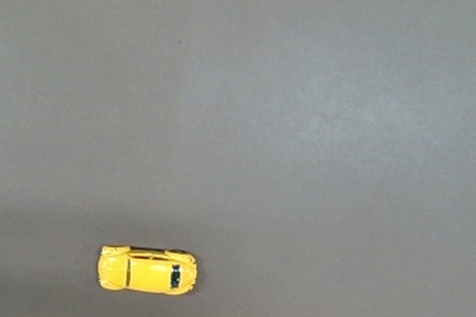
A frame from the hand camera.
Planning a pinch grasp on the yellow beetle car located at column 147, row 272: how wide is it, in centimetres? 4.5 centimetres.
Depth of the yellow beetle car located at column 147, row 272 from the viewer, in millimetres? 578 millimetres.
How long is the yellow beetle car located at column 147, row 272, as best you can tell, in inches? 4.2 inches.
